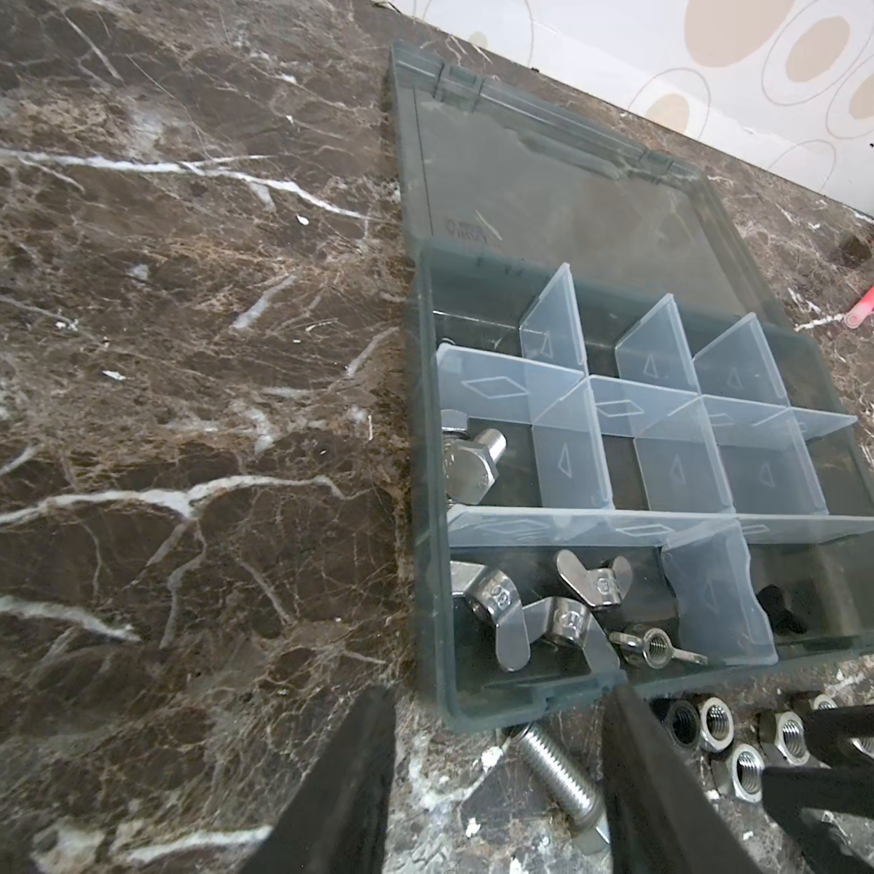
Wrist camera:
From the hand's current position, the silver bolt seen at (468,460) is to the left.
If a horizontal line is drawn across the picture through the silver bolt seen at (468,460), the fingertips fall below it.
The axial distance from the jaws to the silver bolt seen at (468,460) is 0.121 m.
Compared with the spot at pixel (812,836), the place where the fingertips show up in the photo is higher.
